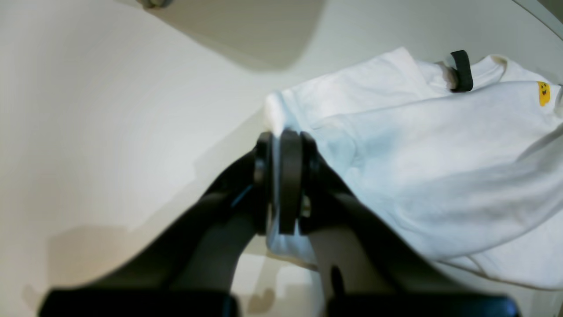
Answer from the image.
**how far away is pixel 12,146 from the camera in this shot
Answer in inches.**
~7.3 inches

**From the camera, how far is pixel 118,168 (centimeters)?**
~19.3 centimeters

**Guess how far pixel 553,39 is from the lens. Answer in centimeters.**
~34.0 centimeters

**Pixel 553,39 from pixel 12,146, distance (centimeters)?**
~65.2 centimeters

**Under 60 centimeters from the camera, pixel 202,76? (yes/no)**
yes

